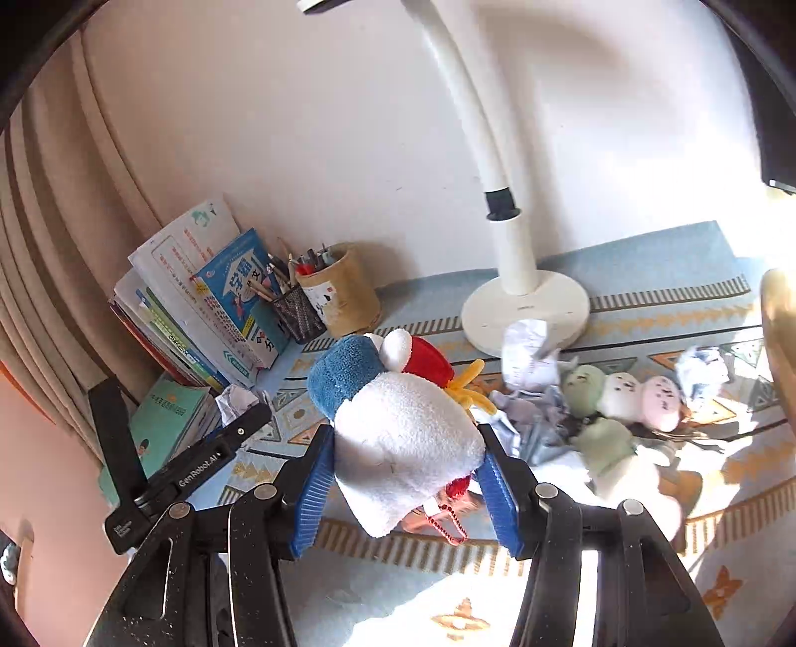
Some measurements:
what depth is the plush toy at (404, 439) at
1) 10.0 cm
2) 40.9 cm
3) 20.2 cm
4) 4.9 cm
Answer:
1
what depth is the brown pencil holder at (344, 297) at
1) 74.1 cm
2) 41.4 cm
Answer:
2
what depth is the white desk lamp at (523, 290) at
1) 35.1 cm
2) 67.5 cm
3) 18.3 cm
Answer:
1
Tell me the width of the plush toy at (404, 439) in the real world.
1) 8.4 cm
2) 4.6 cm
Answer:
2
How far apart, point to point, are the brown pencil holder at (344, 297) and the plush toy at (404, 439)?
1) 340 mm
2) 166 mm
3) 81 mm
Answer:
1
